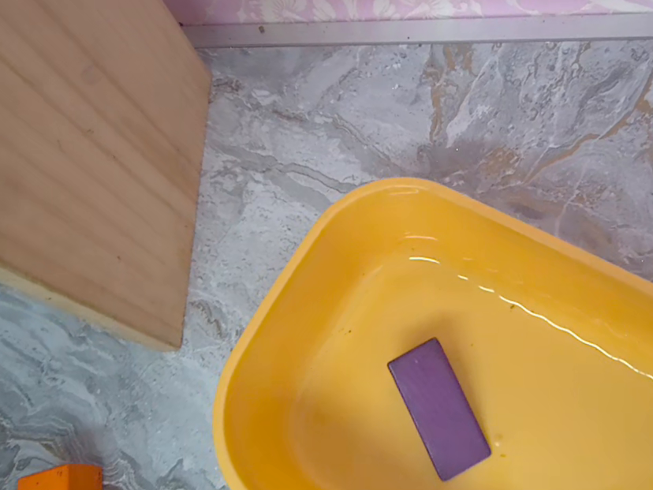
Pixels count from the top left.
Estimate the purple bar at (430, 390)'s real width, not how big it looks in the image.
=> approx. 1.1in
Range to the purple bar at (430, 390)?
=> approx. 10.8in
